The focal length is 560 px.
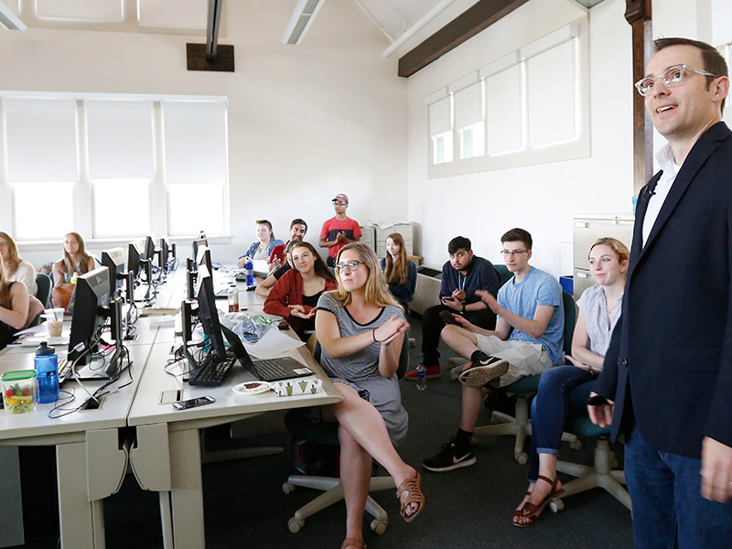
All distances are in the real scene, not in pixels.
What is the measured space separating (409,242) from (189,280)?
5453mm

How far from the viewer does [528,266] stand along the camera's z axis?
11.7ft

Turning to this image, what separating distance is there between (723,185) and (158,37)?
8106 millimetres

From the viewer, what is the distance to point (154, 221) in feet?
26.7

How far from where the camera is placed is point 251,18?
808 centimetres

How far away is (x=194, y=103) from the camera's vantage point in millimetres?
8092

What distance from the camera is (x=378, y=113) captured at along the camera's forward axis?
8900 mm

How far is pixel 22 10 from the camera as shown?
7.09m

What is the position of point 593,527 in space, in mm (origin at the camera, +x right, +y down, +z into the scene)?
(977, 1101, 2582)

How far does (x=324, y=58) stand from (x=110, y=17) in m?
3.12

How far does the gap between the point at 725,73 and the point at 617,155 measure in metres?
4.04

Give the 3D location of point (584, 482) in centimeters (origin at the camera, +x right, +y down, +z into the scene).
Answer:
(104, 100, 285)

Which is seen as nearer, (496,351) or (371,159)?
(496,351)

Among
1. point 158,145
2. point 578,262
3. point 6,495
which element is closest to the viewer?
point 6,495

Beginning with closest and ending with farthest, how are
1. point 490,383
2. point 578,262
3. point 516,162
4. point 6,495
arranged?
1. point 6,495
2. point 490,383
3. point 578,262
4. point 516,162

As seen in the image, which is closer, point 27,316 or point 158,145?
point 27,316

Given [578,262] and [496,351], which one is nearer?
[496,351]

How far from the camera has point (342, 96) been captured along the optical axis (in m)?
8.69

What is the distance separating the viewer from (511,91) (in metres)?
6.42

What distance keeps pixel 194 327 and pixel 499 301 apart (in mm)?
1920

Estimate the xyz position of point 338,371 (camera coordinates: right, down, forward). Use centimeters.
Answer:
(-13, 45, 260)

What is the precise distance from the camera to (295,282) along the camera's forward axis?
3.93 metres

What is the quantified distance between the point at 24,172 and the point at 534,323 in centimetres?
729
